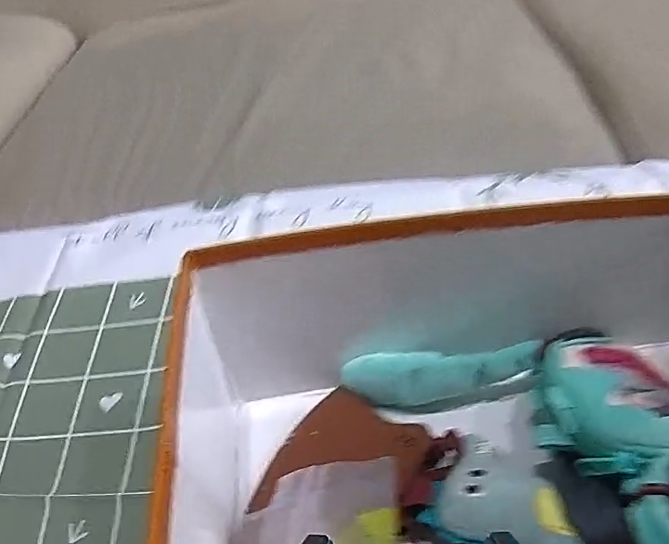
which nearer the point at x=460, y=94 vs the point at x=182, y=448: point at x=182, y=448
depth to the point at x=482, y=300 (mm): 354
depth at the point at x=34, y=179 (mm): 686
